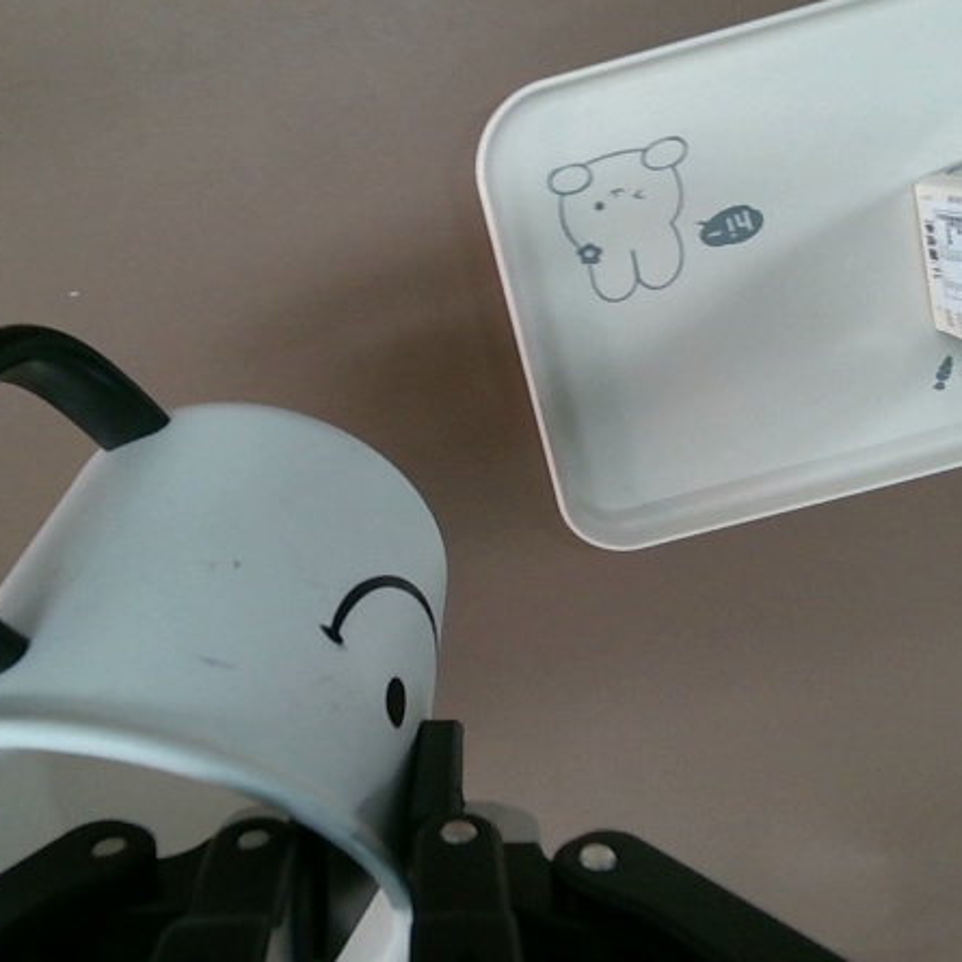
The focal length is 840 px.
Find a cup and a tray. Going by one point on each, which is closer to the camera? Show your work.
Cup: pixel (204, 647), depth ≈ 12.1 cm
Tray: pixel (699, 199), depth ≈ 35.9 cm
Comparison: 12.1 < 35.9
Closer to the camera: cup
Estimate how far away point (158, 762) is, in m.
0.109
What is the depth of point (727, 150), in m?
0.351
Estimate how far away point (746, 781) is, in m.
0.487
